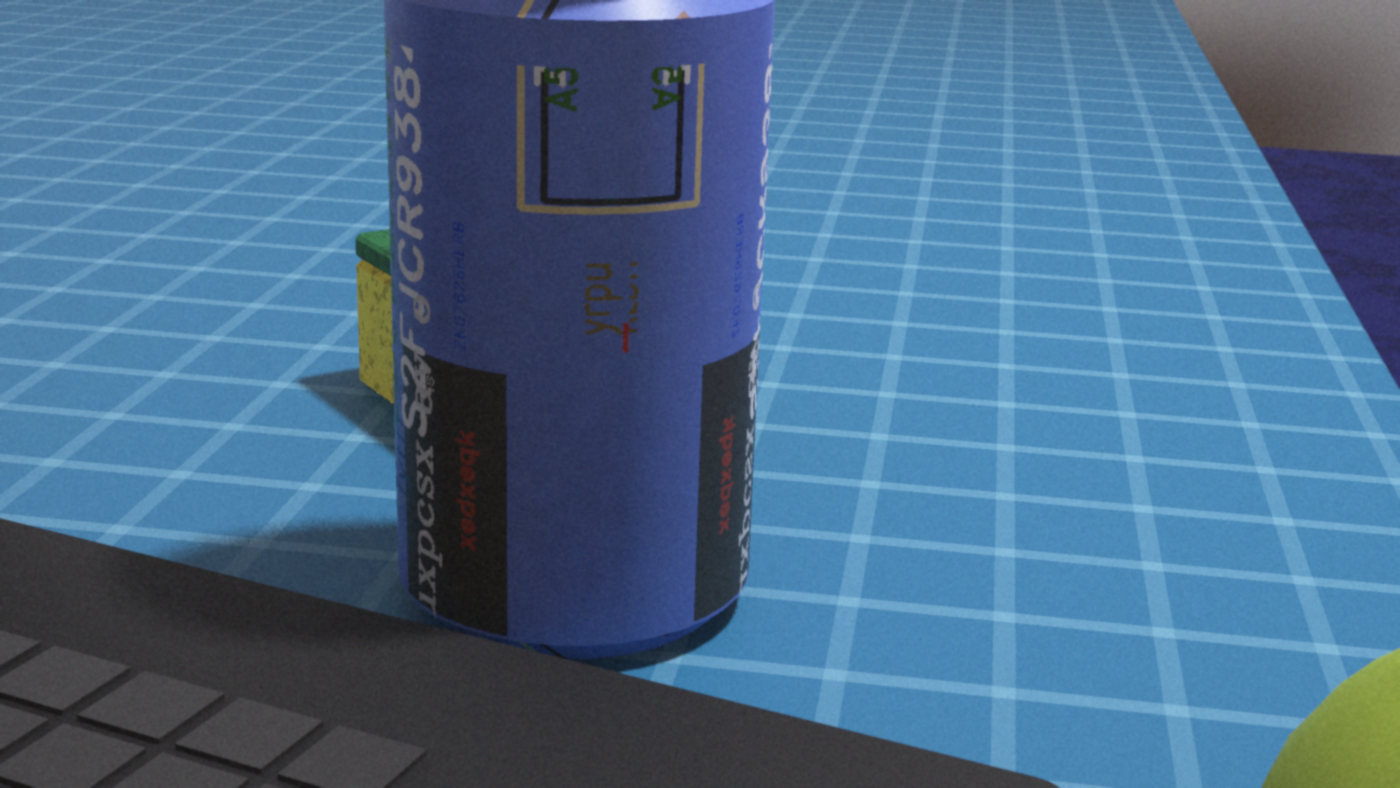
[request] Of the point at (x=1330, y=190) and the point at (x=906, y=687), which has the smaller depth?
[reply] point at (x=906, y=687)
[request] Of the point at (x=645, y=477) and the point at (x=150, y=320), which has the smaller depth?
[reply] point at (x=645, y=477)
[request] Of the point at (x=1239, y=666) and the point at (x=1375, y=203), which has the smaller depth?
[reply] point at (x=1239, y=666)
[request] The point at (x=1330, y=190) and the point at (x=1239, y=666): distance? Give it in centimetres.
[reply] 407.9
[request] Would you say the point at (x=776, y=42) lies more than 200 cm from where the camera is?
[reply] no
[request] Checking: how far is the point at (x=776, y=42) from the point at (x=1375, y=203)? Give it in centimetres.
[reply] 340.8
